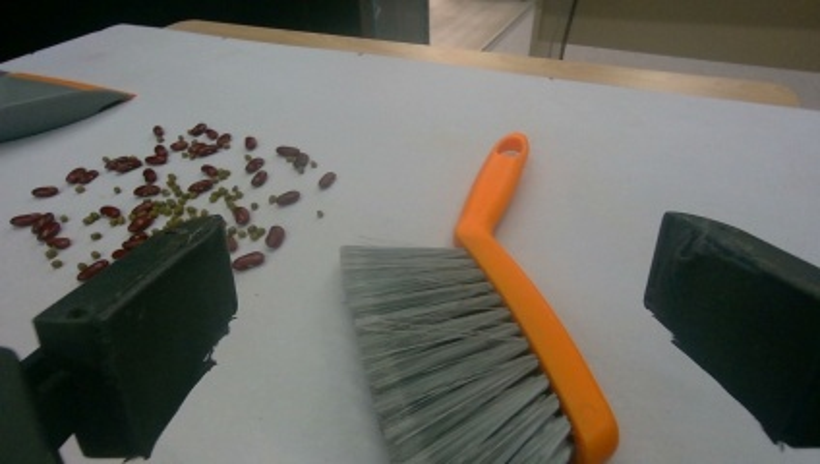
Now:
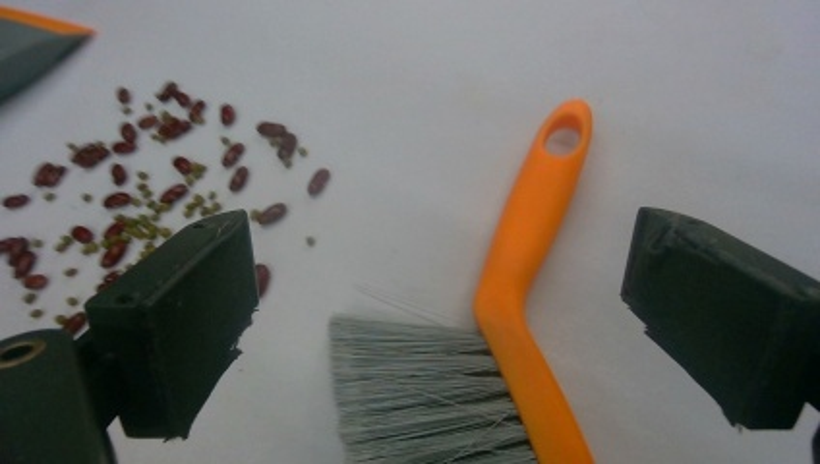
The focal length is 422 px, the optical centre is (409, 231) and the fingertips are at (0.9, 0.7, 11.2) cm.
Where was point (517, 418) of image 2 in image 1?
[502, 303]
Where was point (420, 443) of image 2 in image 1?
[423, 325]
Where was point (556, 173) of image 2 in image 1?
[507, 165]
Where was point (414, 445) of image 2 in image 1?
[418, 326]
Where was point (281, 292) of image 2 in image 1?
[294, 245]
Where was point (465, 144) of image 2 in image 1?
[439, 161]
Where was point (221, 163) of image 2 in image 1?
[244, 170]
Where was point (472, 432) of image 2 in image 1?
[466, 317]
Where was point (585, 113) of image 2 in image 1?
[523, 138]
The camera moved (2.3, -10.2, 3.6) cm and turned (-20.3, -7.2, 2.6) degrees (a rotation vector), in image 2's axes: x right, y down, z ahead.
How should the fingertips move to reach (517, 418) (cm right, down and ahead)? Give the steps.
Same point in image 1: (502, 303)
Lens distortion: small
Corrected for the turn = (502, 303) rotated by (20.3, 7.2, -2.6) degrees = (560, 146)
Disparity in y = 146 - 418 = -272 px
Pixels from centre = 146 - 231 = -85 px
Depth = (focal length · move down - pixels from centre · move ahead) / disparity = (422 · (-10.2) - (-85) · 3.6) / (-272) = (-4304.4 - (-306)) / (-272) = -3998.4 / (-272) = 14.7 cm
Right of the camera = (x - centre x) · depth / focal length = (517 - 409) · 14.7 / 422 = 3.8 cm
Down from the camera = (y - centre y) · depth / focal length = (418 - 231) · 14.7 / 422 = 6.5 cm
From the fingertips = (right, down, depth) - fingertips = (3.8, 6.5, 14.7) - (0.9, 0.7, 11.2) = (2.9, 5.8, 3.5) cm
Would closing now pinch that exact spot? no
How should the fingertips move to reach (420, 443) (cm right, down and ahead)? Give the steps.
Same point in image 1: (423, 325)
Lens distortion: small
Corrected for the turn = (423, 325) rotated by (20.3, 7.2, -2.6) degrees = (477, 172)
Disparity in y = 172 - 443 = -271 px
Pixels from centre = 172 - 231 = -59 px
Depth = (focal length · move down - pixels from centre · move ahead) / disparity = (422 · (-10.2) - (-59) · 3.6) / (-271) = (-4304.4 - (-212.4)) / (-271) = -4092 / (-271) = 15.1 cm
Right of the camera = (x - centre x) · depth / focal length = (420 - 409) · 15.1 / 422 = 0.4 cm
Down from the camera = (y - centre y) · depth / focal length = (443 - 231) · 15.1 / 422 = 7.6 cm
From the fingertips = (right, down, depth) - fingertips = (0.4, 7.6, 15.1) - (0.9, 0.7, 11.2) = (-0.5, 6.9, 3.9) cm
Would closing now pinch that exact spot? no
